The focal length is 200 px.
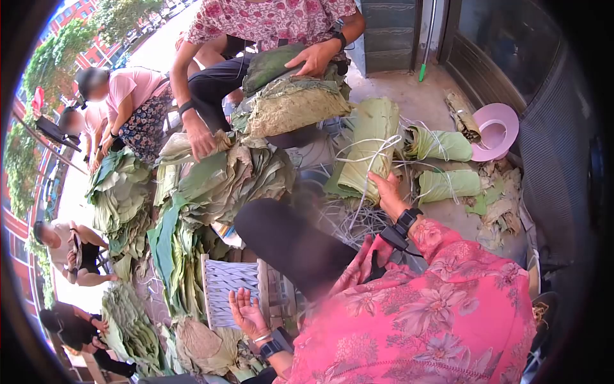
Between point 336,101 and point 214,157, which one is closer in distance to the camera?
point 336,101

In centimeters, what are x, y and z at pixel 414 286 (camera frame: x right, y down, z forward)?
(15.0, 13.7, 20.7)

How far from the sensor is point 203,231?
2.240 ft

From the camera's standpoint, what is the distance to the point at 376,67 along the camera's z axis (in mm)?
795

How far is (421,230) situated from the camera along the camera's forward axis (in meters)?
0.34

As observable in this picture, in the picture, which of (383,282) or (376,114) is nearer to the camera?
(383,282)

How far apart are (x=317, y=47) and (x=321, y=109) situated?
0.18 meters

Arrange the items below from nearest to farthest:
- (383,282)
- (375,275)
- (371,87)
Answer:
1. (383,282)
2. (375,275)
3. (371,87)

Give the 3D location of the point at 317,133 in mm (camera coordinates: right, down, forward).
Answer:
(72, -234, 891)

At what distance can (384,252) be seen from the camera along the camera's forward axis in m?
0.40

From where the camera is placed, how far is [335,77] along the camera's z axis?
49.8 centimetres

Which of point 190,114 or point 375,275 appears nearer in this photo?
point 375,275

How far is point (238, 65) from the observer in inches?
25.02

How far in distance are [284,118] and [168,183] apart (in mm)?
936

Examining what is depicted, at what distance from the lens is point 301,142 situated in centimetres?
89.7

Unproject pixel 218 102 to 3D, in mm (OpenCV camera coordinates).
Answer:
(-375, -366, 766)

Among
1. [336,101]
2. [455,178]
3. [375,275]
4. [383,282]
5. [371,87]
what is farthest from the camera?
[371,87]

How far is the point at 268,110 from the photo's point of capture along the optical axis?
406mm

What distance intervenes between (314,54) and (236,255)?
2.514 feet

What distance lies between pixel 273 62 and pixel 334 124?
0.46 metres

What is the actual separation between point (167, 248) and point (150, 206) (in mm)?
528

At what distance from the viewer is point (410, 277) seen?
31.7 centimetres

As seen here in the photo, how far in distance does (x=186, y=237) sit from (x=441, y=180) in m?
0.95
